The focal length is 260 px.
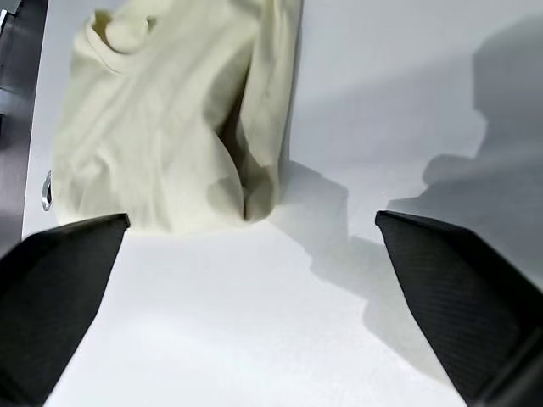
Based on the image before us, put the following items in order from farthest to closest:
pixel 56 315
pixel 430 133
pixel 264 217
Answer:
pixel 264 217 > pixel 430 133 > pixel 56 315

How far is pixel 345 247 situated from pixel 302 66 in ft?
0.327

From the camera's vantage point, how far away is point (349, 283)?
0.117 meters

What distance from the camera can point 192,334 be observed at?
17.9 cm

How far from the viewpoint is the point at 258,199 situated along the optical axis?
0.140 metres

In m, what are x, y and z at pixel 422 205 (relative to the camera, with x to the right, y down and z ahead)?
(0.061, -0.004, 0.103)

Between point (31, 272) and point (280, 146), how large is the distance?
11.3cm

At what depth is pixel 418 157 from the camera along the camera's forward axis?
0.105 metres

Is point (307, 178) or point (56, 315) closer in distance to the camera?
point (56, 315)

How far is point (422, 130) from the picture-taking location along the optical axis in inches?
4.13

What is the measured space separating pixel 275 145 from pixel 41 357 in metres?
0.120

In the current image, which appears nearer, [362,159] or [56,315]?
[56,315]

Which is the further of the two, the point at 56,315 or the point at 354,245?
the point at 354,245

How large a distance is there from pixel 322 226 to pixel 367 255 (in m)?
0.025

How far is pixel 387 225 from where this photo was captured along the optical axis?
90 mm

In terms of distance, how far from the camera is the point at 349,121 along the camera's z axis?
0.123 metres

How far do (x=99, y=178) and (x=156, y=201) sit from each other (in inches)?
4.15

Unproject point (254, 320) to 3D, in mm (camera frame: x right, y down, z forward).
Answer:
(-9, 60, 147)

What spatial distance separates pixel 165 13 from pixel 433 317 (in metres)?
0.280

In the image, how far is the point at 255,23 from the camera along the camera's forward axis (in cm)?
14.9

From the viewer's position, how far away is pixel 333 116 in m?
0.128

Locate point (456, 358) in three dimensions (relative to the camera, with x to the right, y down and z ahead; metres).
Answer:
(0.044, 0.034, 0.061)

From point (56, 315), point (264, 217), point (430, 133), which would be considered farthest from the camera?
point (264, 217)
